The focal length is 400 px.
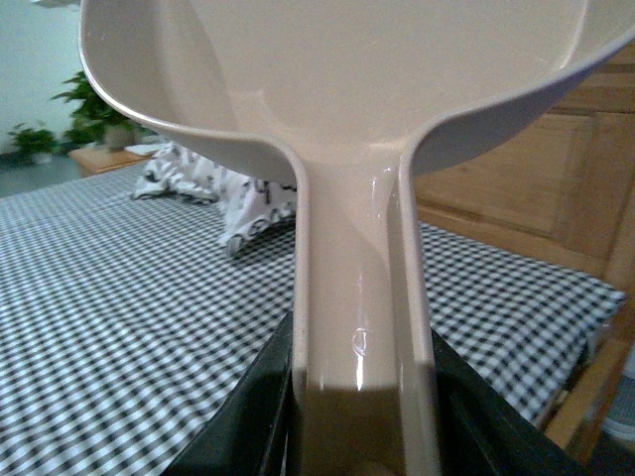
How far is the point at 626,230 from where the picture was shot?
58.9 cm

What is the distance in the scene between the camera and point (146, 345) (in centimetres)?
55.3

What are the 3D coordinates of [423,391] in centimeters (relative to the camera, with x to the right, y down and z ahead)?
(2.0, 2.8, 7.5)

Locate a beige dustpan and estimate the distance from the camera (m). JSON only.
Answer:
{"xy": [337, 89], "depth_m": 0.181}

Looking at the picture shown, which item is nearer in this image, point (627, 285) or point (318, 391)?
point (318, 391)

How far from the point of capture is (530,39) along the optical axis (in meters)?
0.167

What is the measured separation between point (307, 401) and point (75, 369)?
1.831 feet

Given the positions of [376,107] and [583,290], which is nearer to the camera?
[376,107]

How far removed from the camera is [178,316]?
608mm

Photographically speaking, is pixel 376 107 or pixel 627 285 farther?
pixel 627 285

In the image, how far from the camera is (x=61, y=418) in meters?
0.445

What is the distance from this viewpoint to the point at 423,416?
74mm

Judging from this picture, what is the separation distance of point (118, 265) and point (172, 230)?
0.164 meters

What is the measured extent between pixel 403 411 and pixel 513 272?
2.163ft

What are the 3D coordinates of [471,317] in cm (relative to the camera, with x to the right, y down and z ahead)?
(22.0, 10.6, 56.0)

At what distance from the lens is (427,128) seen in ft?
0.305

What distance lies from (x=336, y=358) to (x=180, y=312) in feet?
1.898

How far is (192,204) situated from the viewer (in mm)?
1044
